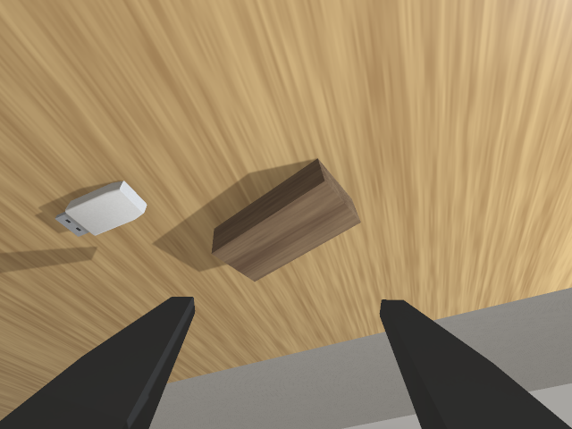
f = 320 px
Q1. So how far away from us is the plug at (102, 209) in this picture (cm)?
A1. 14.8 cm

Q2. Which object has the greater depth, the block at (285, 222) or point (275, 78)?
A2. The block at (285, 222)

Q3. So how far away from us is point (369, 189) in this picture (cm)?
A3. 16.6 cm

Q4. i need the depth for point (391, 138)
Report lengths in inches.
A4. 5.8 in

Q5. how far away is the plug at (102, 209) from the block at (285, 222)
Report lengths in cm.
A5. 8.6 cm

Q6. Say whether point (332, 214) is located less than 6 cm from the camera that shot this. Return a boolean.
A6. False

